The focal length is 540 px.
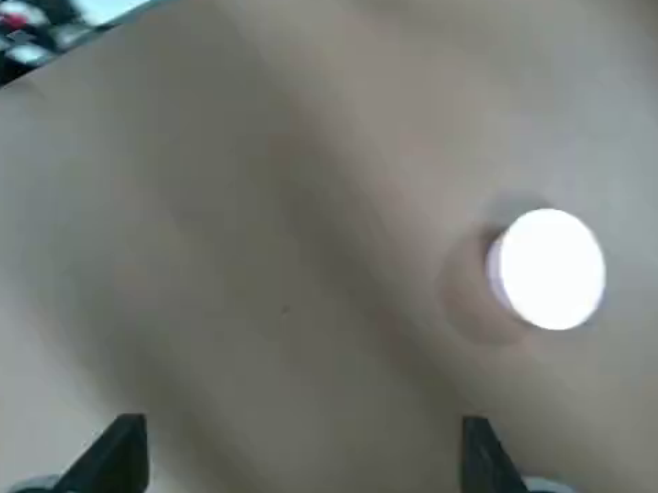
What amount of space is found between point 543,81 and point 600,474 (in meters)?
0.43

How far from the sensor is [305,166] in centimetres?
51.3

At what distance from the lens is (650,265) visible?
23.82 inches

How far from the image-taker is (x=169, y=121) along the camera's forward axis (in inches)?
19.13

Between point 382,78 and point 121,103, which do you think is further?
point 382,78

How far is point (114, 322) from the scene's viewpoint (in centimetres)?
45.0

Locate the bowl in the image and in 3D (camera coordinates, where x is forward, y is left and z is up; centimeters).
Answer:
(546, 269), at (52.1, -21.4, -2.3)

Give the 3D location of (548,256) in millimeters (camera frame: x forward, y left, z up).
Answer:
(524, -218, -9)

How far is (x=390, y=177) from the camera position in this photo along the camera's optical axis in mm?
535

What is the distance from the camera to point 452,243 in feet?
1.78

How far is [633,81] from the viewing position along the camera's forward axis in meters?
0.64

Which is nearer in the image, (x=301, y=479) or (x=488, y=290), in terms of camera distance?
(x=301, y=479)

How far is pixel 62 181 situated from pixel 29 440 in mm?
212

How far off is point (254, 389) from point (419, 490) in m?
0.18

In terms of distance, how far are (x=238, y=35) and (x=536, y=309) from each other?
0.39 m

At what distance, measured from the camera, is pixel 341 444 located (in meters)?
0.48

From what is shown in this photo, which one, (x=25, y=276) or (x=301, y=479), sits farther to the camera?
(x=301, y=479)

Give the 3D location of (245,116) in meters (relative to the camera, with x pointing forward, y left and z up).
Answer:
(0.505, 0.079, 0.123)
